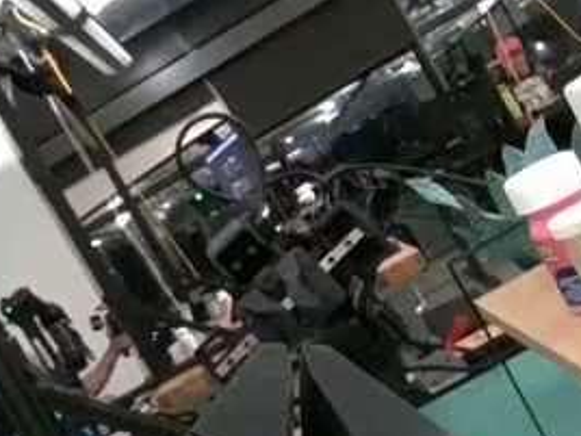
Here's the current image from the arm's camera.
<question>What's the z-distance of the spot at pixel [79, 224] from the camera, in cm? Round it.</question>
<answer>312 cm.</answer>
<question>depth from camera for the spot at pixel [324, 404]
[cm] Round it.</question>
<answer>9 cm.</answer>
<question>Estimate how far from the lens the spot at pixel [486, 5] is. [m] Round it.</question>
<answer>3.73 m.</answer>
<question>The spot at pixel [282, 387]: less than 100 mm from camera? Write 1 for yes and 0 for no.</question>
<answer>1</answer>
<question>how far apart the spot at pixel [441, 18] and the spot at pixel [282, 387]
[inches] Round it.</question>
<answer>151 in.</answer>
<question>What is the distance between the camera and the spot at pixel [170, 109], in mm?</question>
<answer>3682 mm.</answer>
